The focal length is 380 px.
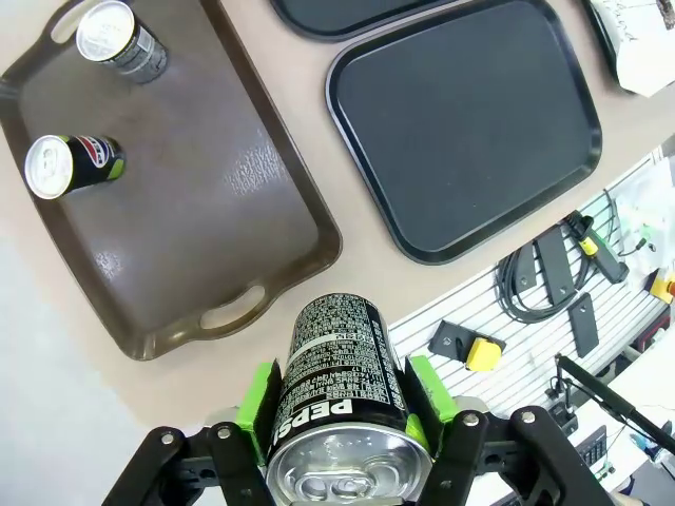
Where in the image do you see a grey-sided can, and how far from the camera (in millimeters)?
[119, 39], 224 millimeters

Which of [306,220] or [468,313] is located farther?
[468,313]

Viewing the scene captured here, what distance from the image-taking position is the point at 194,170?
1.218ft

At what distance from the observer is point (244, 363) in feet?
1.455

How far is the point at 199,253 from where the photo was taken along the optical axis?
0.396 m

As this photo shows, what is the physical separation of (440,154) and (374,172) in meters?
0.079

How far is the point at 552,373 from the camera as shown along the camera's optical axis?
73.3 cm

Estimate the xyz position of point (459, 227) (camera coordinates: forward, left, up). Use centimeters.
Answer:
(43.6, -14.3, 3.6)

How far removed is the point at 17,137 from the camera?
310 millimetres

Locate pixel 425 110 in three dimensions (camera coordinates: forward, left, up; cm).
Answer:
(39.3, -9.7, 16.3)

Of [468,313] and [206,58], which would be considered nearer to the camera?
[206,58]

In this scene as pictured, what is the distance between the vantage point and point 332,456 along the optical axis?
0.319ft

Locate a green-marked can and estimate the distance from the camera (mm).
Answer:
(74, 164), 246 mm

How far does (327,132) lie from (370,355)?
0.997 ft

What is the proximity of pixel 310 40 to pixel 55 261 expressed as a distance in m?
0.386

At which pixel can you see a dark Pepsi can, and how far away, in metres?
[335, 365], 0.123 metres

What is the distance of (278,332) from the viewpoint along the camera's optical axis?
0.439 metres

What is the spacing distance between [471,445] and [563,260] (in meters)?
0.682

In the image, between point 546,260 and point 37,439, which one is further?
point 546,260

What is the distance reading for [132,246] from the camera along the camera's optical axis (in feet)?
1.251
